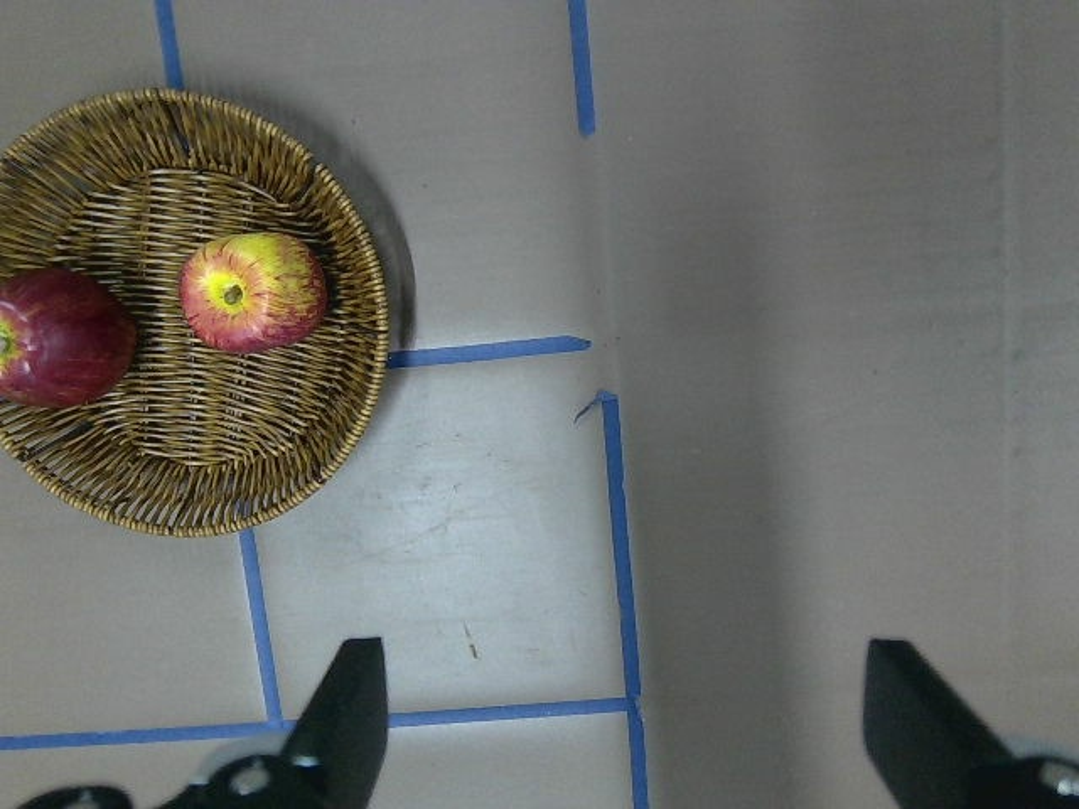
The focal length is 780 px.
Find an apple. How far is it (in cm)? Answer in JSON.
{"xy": [253, 287], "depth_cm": 39.8}
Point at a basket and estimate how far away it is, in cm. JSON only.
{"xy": [208, 442], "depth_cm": 47.7}
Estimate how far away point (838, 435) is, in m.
0.469
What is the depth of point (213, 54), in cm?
44.8
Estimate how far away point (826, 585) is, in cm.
48.4
